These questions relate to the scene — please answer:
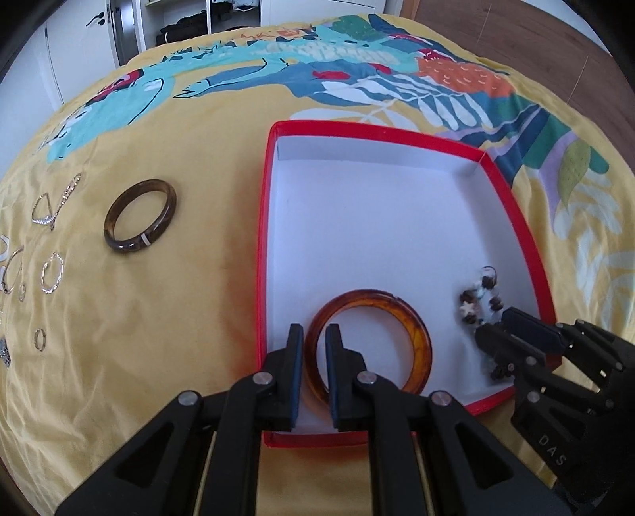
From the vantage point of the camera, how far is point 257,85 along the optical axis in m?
0.270

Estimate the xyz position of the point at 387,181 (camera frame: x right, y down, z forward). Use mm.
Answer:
(63, -74, 194)

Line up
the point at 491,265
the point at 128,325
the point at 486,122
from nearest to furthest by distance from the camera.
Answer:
the point at 128,325 < the point at 491,265 < the point at 486,122

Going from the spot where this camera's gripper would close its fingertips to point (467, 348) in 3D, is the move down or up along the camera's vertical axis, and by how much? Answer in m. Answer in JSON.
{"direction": "down", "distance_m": 0.020}

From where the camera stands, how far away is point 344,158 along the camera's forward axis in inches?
7.63

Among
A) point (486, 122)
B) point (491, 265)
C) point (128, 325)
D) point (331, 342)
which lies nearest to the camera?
point (331, 342)

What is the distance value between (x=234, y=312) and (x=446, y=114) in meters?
0.394

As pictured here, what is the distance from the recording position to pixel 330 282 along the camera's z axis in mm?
149

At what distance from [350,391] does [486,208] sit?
20.9 centimetres

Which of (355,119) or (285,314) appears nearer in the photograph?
(285,314)

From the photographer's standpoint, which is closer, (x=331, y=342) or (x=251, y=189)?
(x=331, y=342)

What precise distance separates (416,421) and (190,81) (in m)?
0.510

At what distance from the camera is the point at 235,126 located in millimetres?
216

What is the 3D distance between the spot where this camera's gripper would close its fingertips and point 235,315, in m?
0.045

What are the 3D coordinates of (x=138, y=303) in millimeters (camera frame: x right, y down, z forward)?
(-115, 24, 128)

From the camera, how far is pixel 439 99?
309mm

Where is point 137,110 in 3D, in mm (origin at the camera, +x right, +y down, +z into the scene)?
(-283, -251, 250)

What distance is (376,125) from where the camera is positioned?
16.8 cm

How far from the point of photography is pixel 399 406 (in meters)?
0.061

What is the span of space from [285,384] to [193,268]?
0.104m

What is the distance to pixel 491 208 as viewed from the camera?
7.01 inches

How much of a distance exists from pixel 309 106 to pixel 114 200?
23.2 cm

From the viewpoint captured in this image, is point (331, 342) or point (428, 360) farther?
point (428, 360)

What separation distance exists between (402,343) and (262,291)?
87mm

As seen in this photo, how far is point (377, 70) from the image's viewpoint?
0.348 meters

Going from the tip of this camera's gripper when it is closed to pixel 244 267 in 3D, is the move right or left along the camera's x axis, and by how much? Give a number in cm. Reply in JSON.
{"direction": "left", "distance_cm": 4.3}

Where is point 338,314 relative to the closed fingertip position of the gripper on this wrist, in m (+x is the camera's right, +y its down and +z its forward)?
(0.014, -0.008, 0.010)
